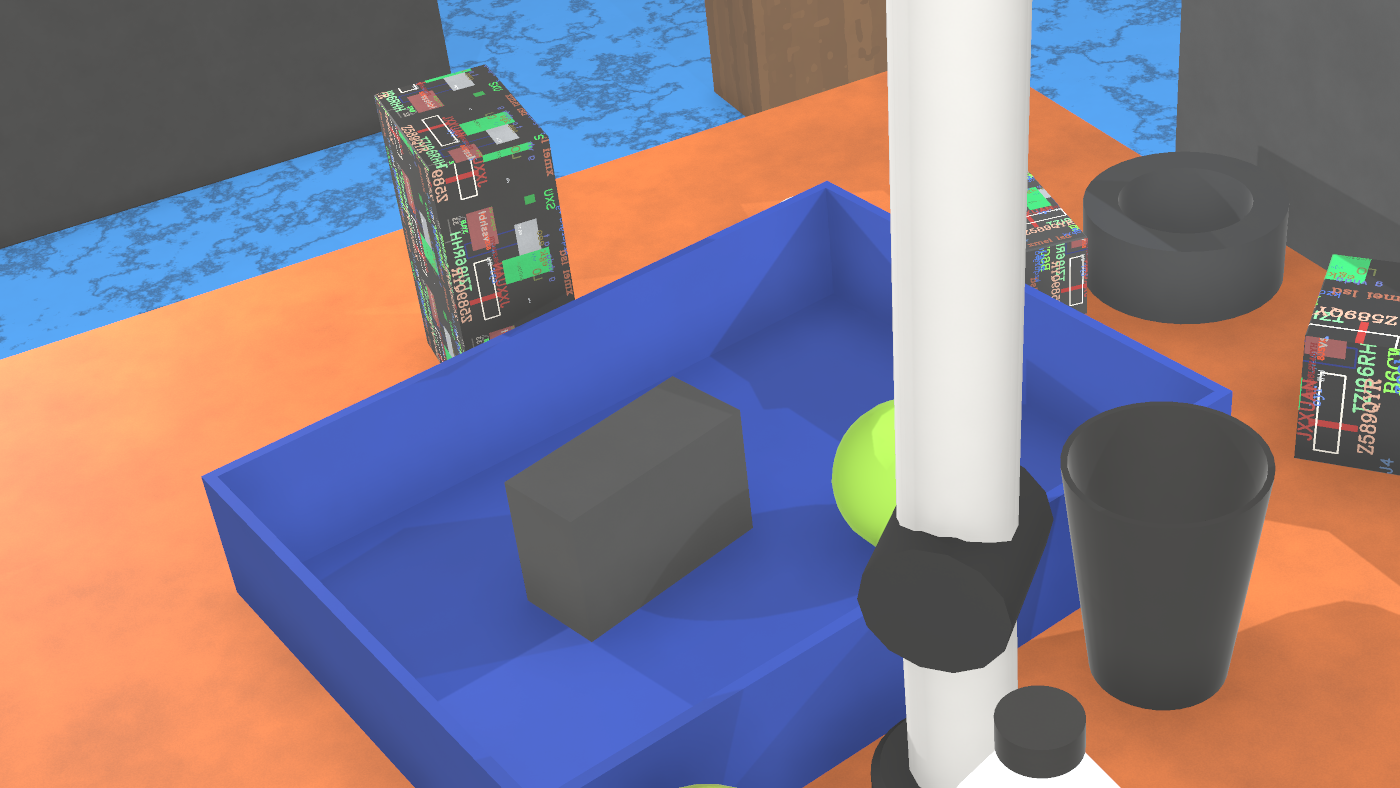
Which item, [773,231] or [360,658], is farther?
[773,231]

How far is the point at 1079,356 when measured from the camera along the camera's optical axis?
1.007 metres

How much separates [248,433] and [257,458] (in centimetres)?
15.6

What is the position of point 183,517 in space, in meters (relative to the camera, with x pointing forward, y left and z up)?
(1.061, 0.279, -0.067)

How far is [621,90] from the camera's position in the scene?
3316mm

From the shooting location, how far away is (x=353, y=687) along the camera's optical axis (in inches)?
35.12

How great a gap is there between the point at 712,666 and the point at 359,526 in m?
0.221

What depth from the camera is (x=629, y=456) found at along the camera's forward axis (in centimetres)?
93.6

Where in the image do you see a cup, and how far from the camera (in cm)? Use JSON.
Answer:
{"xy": [1157, 572], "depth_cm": 81.3}

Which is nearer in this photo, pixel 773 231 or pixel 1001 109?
pixel 1001 109

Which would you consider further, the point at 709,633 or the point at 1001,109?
the point at 709,633

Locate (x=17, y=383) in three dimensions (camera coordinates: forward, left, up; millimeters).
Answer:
(1189, 414, 6)

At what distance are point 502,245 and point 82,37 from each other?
2.150m

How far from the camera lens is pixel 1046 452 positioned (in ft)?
3.367

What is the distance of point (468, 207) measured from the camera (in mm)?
1025

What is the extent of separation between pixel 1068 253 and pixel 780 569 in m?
0.232

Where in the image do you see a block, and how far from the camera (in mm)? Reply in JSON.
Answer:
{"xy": [630, 506], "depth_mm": 925}

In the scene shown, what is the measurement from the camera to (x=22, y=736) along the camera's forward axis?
3.057 ft

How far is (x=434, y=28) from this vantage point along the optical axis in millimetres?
3230
